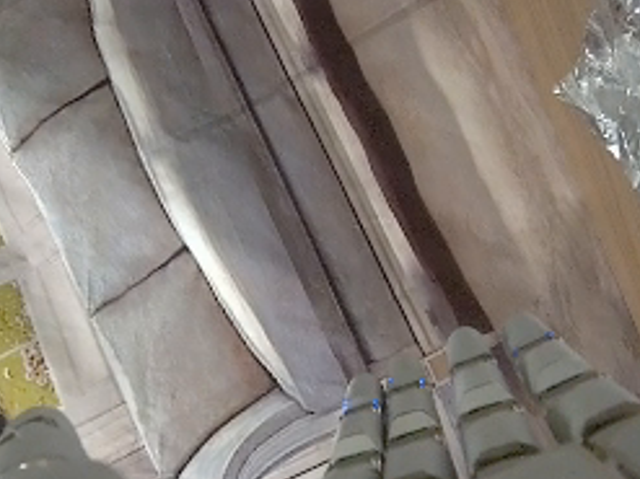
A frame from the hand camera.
> Give the 3D distance separating the spot at pixel 532,309 and the spot at pixel 602,319. Use inches. Number only.
2.5
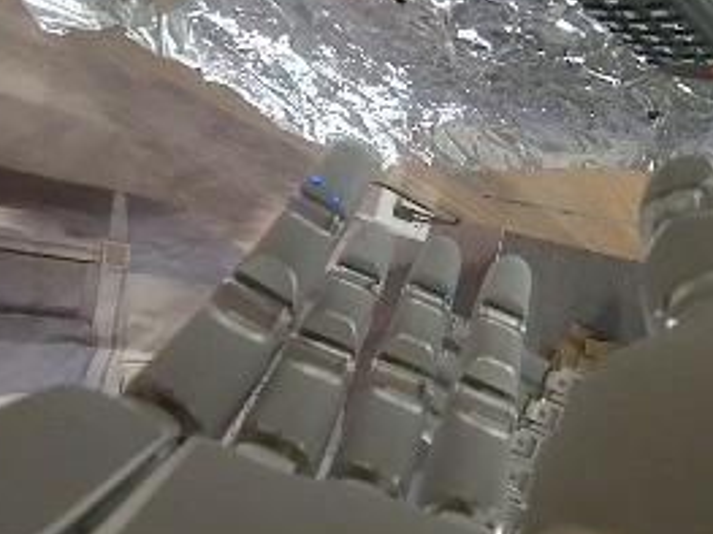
> Give the 3D distance separating the spot at pixel 662,69 and the spot at pixel 248,215. Use inches. Number only.
23.4
